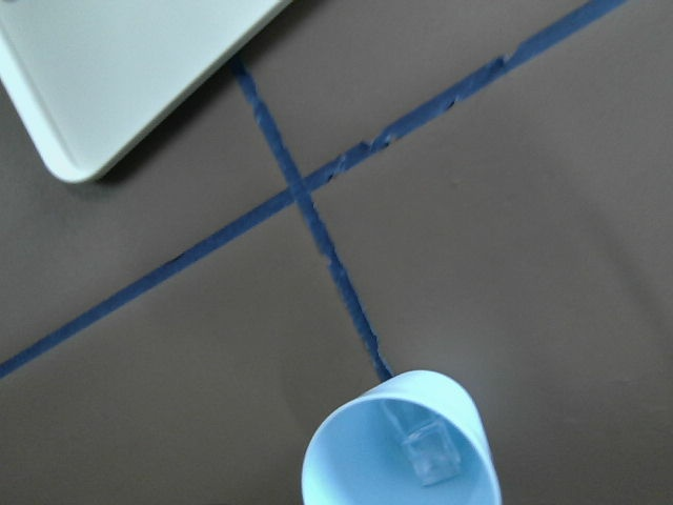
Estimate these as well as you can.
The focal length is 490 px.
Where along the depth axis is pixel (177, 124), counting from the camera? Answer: 31.0 cm
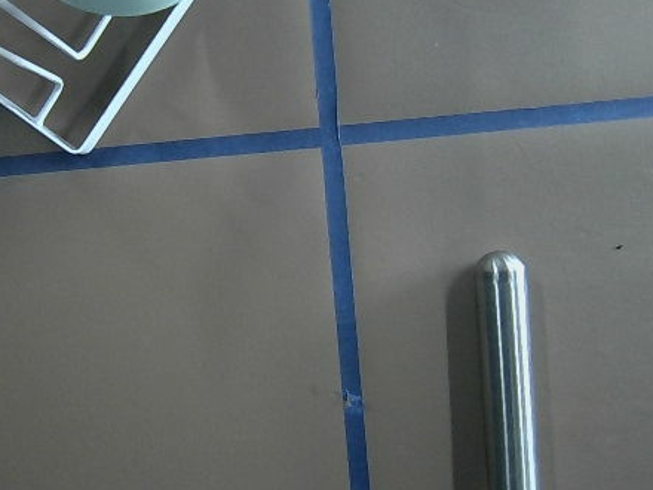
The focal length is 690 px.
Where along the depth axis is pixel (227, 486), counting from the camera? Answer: 35.8 cm
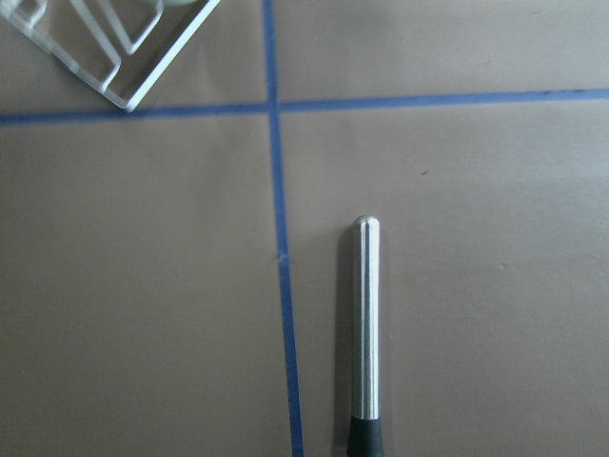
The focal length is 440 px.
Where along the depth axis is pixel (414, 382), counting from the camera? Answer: 40.4 cm
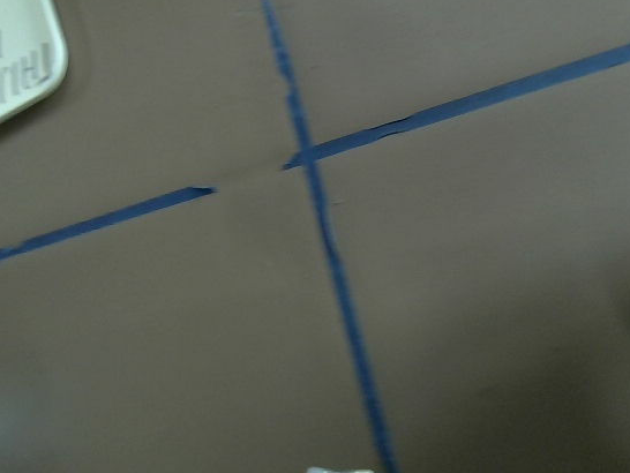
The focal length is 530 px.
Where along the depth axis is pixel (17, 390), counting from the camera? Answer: 42.8 cm
